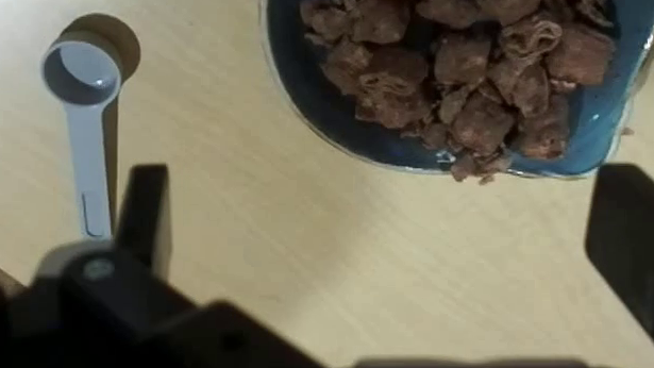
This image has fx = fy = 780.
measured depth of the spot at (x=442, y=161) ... 0.416 m
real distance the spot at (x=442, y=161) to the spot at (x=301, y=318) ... 0.170 m
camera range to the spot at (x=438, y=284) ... 0.513 m
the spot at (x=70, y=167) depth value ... 0.445 m
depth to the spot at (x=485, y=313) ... 0.530 m
